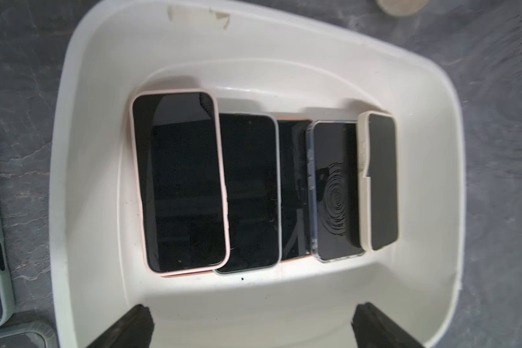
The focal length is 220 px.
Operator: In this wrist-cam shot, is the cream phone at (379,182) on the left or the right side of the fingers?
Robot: right
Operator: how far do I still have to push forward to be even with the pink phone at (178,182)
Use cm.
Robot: roughly 11.1 cm
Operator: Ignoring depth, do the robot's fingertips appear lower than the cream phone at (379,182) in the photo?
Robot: yes
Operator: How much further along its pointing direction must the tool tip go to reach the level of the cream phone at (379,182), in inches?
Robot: roughly 6.6 in
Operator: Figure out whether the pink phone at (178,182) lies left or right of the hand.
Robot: left
